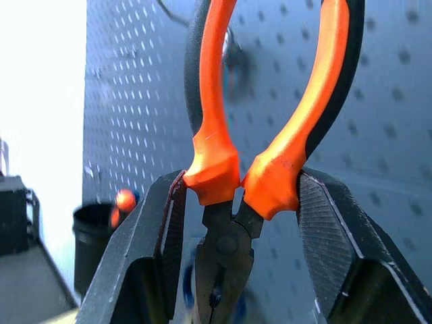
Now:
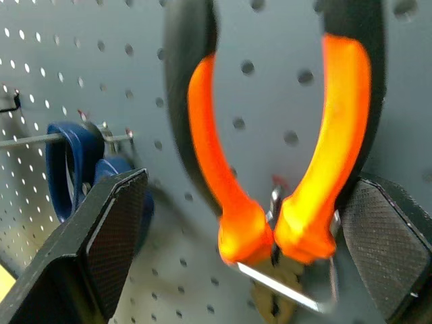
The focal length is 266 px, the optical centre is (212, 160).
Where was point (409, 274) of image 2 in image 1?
on the gripper
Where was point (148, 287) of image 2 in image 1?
out of view
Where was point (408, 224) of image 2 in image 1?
on the gripper
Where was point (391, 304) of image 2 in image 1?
on the gripper
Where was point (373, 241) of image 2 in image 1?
on the gripper
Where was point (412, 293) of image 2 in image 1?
on the gripper
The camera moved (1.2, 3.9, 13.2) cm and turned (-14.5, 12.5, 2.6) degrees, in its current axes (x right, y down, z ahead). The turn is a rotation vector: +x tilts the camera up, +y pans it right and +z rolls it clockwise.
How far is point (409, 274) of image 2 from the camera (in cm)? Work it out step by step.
Match in image 1: it moves with the camera, so can't triangulate
Depth ≈ 6.1 cm
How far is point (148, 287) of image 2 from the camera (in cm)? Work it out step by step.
Match in image 1: out of view, so can't triangulate
Depth ≈ 20.9 cm
